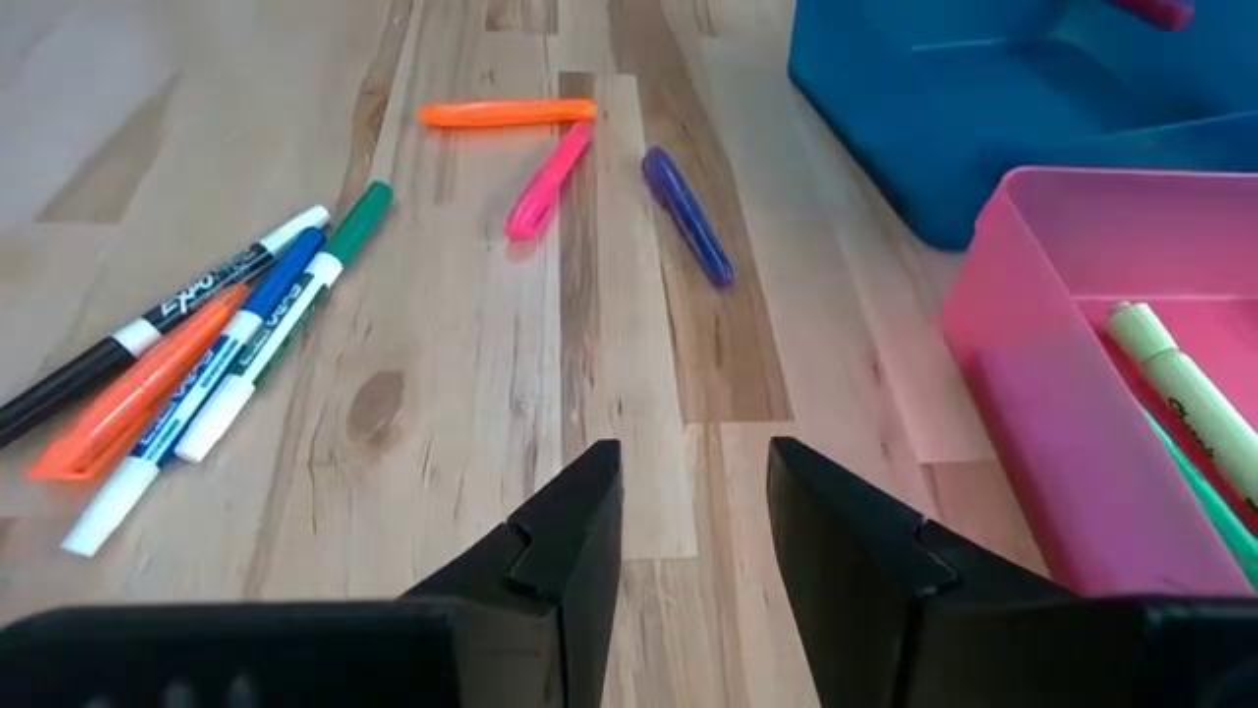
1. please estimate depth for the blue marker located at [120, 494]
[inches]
Roughly 7.5in.
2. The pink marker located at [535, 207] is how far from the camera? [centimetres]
Roughly 28.3cm.
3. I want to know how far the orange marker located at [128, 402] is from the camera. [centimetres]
Roughly 20.7cm.
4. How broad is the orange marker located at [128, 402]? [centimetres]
Roughly 1.6cm.
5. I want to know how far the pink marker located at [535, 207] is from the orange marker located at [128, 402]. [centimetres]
Roughly 16.5cm.
